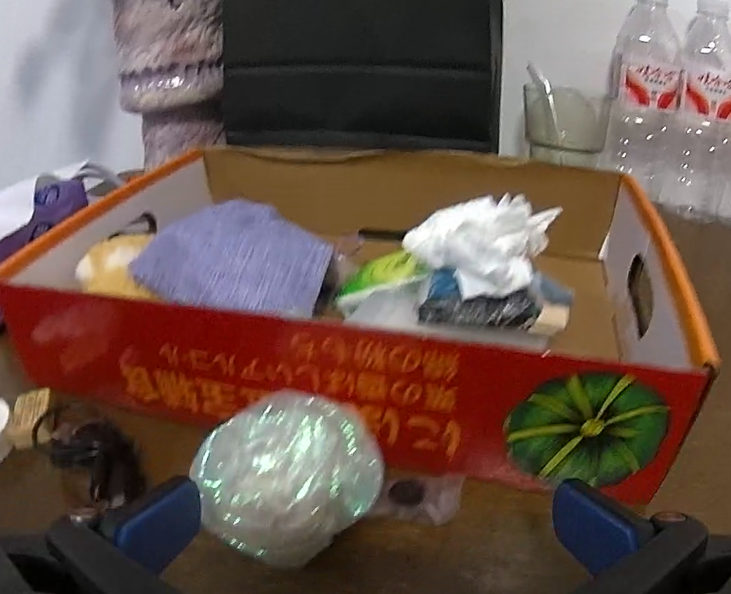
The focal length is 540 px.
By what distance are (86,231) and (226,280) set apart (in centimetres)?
11.6

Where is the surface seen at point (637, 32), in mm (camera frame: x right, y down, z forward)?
(249, -256, 420)

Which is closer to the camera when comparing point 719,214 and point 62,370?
point 62,370

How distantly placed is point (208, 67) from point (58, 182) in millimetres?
230

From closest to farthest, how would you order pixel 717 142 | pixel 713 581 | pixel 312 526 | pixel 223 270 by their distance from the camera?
pixel 713 581 → pixel 312 526 → pixel 223 270 → pixel 717 142

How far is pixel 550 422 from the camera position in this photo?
0.587 feet

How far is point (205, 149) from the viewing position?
1.389 ft

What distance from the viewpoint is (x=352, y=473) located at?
0.511ft

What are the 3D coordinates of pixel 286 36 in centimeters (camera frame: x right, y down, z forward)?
(-7.3, -24.3, 46.0)

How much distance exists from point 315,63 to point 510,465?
40.1 centimetres

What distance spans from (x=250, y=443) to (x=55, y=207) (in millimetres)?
312

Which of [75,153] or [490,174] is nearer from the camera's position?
[490,174]

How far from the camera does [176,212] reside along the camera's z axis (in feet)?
1.310

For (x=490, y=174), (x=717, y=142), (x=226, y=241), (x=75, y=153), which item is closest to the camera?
(x=226, y=241)

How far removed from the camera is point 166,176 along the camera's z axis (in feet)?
1.255

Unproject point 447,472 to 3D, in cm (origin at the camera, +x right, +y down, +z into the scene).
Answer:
(3.3, 7.0, 20.7)

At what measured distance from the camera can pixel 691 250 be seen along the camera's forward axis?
411 millimetres

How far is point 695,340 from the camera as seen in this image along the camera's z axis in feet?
0.557

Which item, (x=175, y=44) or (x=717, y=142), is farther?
(x=175, y=44)

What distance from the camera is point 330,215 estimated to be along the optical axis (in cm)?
42.2

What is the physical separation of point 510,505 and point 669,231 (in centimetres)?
37.0

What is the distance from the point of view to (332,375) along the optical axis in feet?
0.644

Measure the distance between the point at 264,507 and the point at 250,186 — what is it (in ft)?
1.070
